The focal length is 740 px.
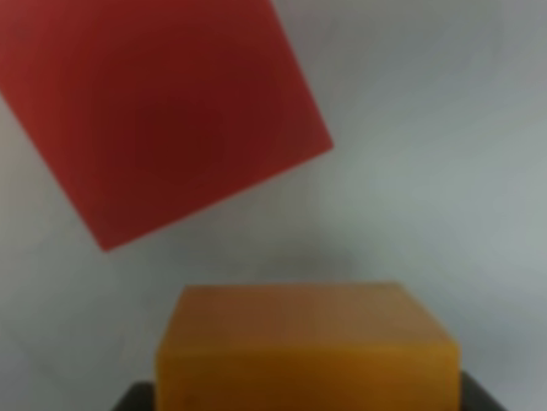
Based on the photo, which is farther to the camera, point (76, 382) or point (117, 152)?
point (76, 382)

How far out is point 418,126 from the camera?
0.158m

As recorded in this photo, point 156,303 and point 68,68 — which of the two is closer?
point 68,68

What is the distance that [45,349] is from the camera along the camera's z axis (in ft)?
0.552

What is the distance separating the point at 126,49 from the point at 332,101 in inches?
2.31

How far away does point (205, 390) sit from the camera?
3.91 inches

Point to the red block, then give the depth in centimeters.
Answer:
[137,98], 10.8 centimeters

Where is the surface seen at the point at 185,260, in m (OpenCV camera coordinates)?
(-0.020, 0.012, 0.164)

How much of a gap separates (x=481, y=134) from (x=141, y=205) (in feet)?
0.266

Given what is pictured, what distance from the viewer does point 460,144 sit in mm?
161

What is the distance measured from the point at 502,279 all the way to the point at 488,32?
59mm

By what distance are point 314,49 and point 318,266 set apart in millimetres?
50

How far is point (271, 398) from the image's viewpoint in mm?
100

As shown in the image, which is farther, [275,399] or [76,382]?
[76,382]

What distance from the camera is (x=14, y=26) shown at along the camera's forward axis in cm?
10.1

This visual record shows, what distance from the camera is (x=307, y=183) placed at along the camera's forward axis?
0.525 feet

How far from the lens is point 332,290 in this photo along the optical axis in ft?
0.448

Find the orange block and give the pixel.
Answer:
[306, 393]

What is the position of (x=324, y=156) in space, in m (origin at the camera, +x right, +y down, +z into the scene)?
(0.011, -0.010, 0.158)
